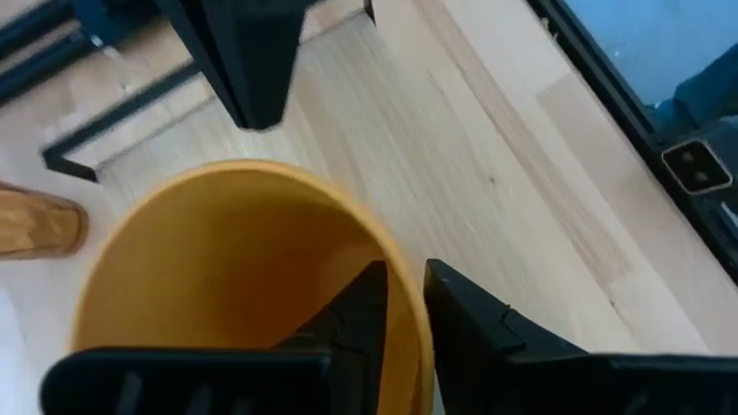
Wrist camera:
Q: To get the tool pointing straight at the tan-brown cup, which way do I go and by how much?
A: left 5.3 centimeters, up 0.2 centimeters
